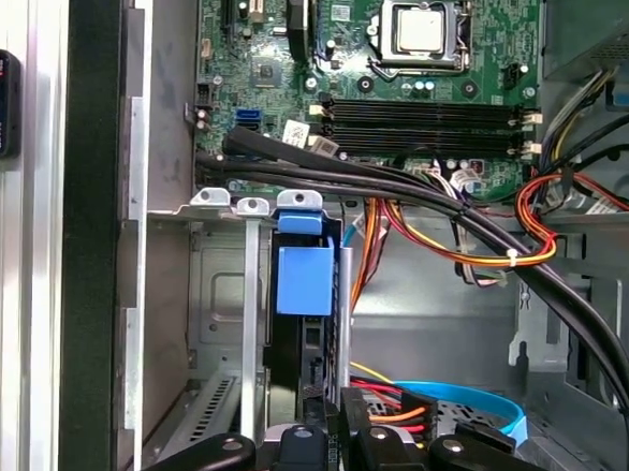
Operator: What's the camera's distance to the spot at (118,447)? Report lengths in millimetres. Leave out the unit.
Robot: 150
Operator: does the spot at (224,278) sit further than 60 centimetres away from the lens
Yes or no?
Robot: no
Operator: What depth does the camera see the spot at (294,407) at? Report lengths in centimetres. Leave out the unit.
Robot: 16.7
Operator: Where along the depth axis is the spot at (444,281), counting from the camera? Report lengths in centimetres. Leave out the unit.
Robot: 32.5
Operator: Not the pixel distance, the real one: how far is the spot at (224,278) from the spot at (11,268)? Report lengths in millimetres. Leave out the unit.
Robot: 165
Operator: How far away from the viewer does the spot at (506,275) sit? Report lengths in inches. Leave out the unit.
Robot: 11.3
